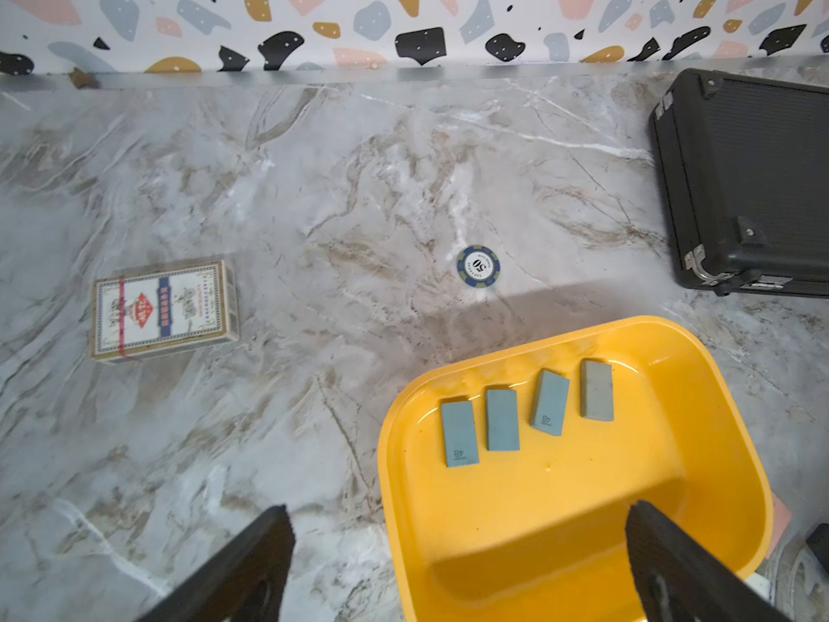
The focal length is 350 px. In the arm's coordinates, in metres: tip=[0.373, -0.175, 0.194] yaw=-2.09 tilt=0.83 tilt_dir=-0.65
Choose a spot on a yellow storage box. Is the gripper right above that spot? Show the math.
Yellow storage box: at (533, 516)
Going straight down, the gripper lands at: (426, 482)
Gap right in the picture ≈ 0.081 m
Gap up in the picture ≈ -0.023 m
Picture right, in the arm's axes = (cos(yaw), sin(yaw)) = (cos(-2.09), sin(-2.09)) = (-0.496, -0.868)
Picture up, in the arm's axes = (-sin(yaw), cos(yaw)) = (0.868, -0.496)
Move = gap right · picture right + gap up · picture up = 0.081 · (-0.496, -0.868) + (-0.023) · (0.868, -0.496) = (-0.060, -0.059) m
Target = tip + move = (0.373, -0.175) + (-0.060, -0.059) = (0.313, -0.234) m
Distance to move = √((-0.060)² + (-0.059)²) = 0.084 m
Lined up (within 0.02 m)? 0.084 ≥ 0.02, so no
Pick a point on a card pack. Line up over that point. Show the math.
Card pack: at (165, 309)
Going straight down, the gripper lands at: (426, 482)
Gap right in the picture ≈ -0.198 m
Gap up in the picture ≈ 0.114 m
Picture right, in the arm's axes = (cos(yaw), sin(yaw)) = (cos(-2.09), sin(-2.09)) = (-0.496, -0.868)
Picture up, in the arm's axes = (-sin(yaw), cos(yaw)) = (0.868, -0.496)
Move = gap right · picture right + gap up · picture up = -0.198 · (-0.496, -0.868) + 0.114 · (0.868, -0.496) = (0.197, 0.115) m
Target = tip + move = (0.373, -0.175) + (0.197, 0.115) = (0.570, -0.060) m
Distance to move = √(0.197² + 0.115²) = 0.228 m
Lined up to begin with (within 0.02 m)? 0.228 ≥ 0.02, so no
